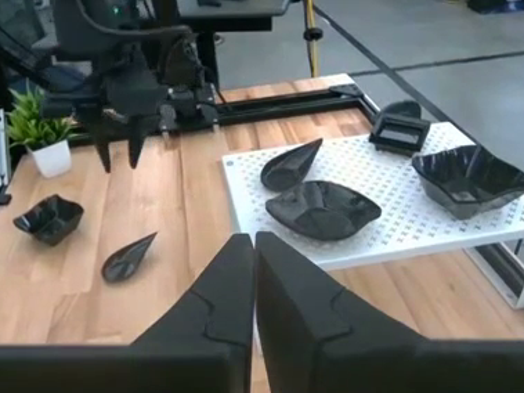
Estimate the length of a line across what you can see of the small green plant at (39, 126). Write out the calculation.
Physical size ≈ 10.6 cm
Edges: (39, 92), (39, 148)
Size in the image = 148 − 92 = 56 px
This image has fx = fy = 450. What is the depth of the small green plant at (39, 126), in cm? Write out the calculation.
Distance from the camera = focal length × physical size / size in the image = 450 × 10.6 / 56 = 85.2 cm
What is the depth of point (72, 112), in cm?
49.1
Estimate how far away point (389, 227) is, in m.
0.46
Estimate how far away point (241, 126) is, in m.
0.94
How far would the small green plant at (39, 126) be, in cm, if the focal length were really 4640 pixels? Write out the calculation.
Distance from the camera = focal length × physical size / size in the image = 4640 × 10.6 / 56 = 878.3 cm
